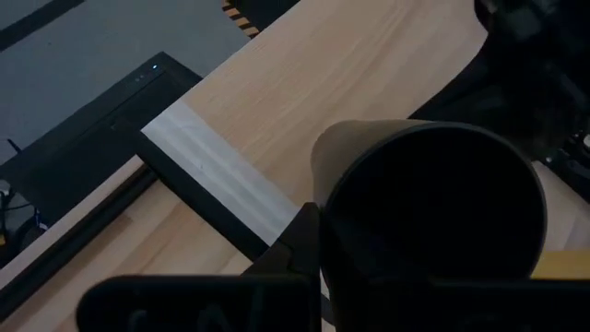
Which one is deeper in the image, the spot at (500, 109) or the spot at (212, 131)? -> the spot at (212, 131)
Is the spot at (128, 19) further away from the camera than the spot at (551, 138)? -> yes
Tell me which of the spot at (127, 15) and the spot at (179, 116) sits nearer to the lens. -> the spot at (179, 116)
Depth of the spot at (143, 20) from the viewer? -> approx. 1270 mm
